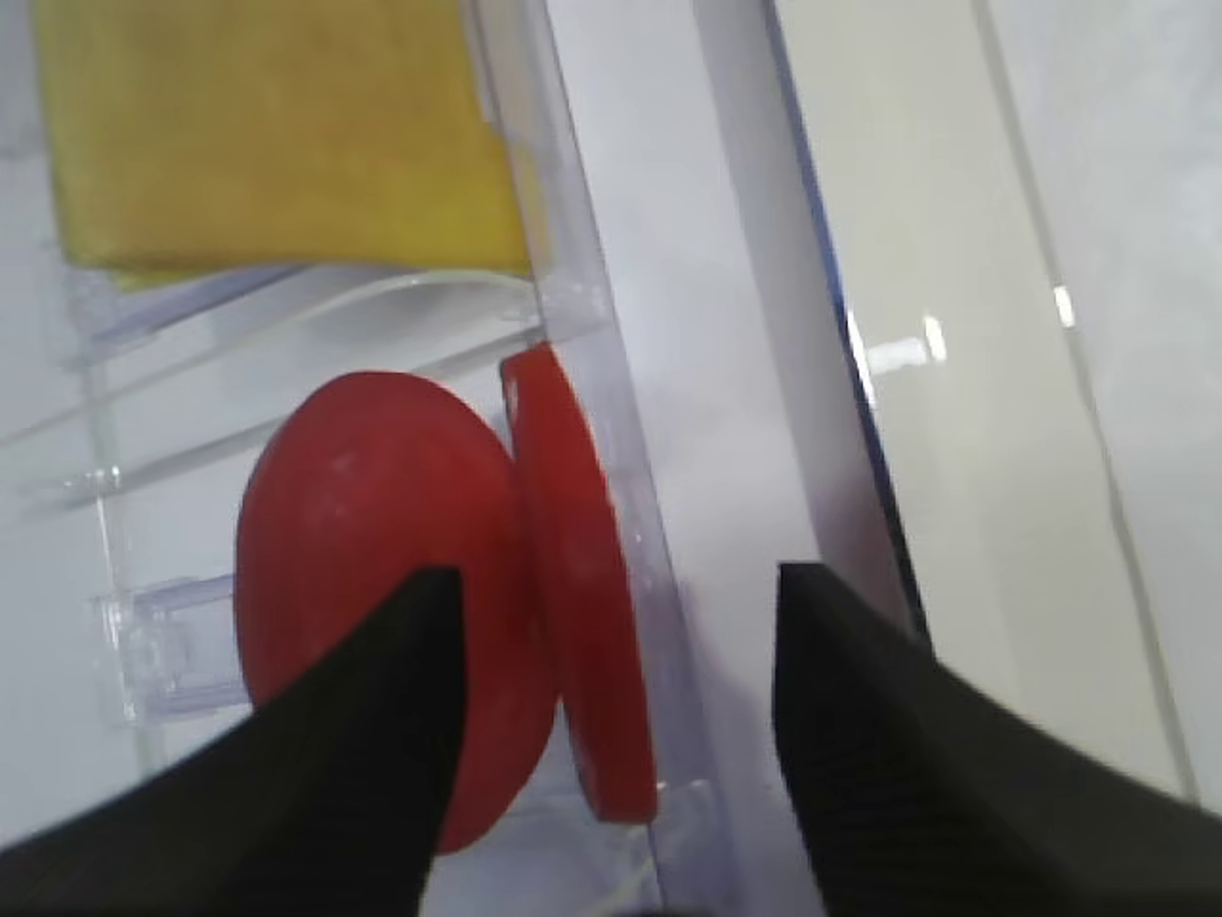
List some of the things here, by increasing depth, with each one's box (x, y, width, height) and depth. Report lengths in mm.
red oval object: [502, 344, 155, 479]; 137 mm
yellow sponge: [34, 0, 495, 273]; 162 mm
red oval object: [235, 373, 321, 479]; 167 mm
clear plastic organizer: [0, 0, 735, 915]; 281 mm

